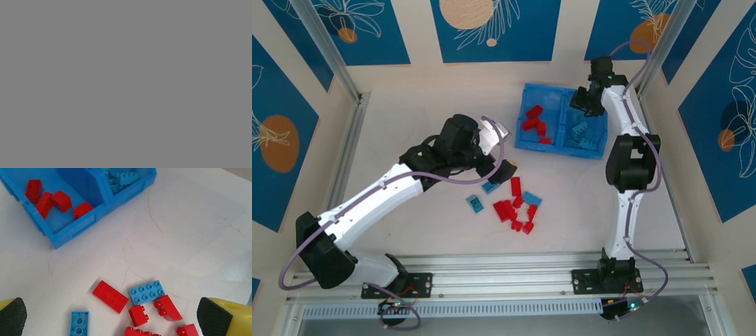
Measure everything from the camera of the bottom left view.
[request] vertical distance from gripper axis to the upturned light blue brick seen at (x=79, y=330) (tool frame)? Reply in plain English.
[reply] To bring the jaws onto the upturned light blue brick seen at (x=79, y=330) vertically in the wrist view, the gripper should travel 19.9 cm down.
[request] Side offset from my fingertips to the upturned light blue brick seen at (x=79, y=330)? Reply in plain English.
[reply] In the left-right direction, the upturned light blue brick seen at (x=79, y=330) is displaced from the claw by 5.2 cm to the left.
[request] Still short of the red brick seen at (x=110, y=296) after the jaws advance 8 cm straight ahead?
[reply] Yes.
